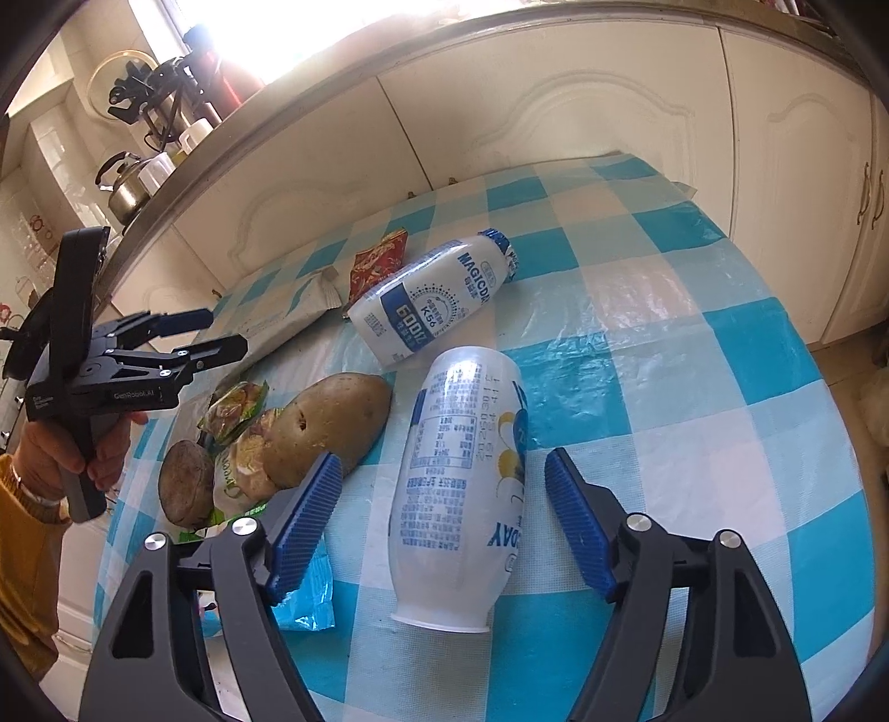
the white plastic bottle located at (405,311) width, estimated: 4.0 cm.
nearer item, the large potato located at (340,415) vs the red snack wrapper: The large potato.
